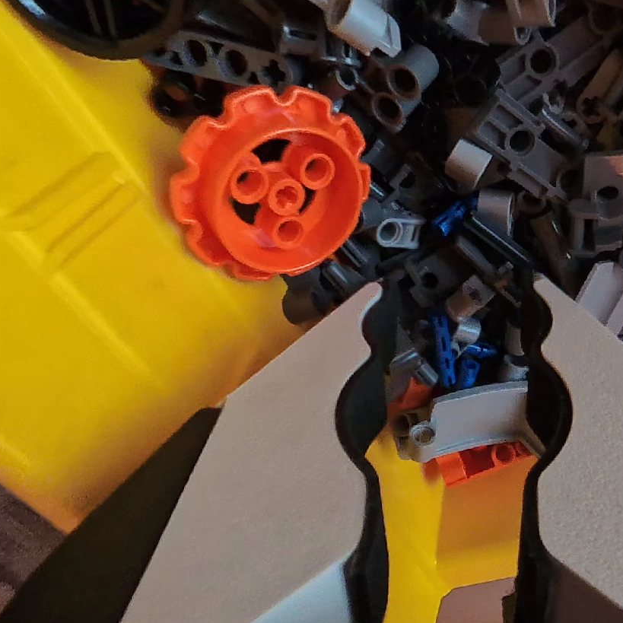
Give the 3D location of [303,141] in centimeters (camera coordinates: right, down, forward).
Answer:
(0.1, -3.3, 12.7)

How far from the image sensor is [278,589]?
69 millimetres

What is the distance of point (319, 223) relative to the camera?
0.14 metres

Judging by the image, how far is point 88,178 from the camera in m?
0.12

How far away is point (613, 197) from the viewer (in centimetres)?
12.9

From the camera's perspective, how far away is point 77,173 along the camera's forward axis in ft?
0.38

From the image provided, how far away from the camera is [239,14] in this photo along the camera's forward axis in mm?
125

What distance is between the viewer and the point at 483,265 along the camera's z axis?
0.481 ft

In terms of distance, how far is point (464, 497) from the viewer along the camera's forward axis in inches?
7.42

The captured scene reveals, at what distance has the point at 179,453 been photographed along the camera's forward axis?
0.09 meters
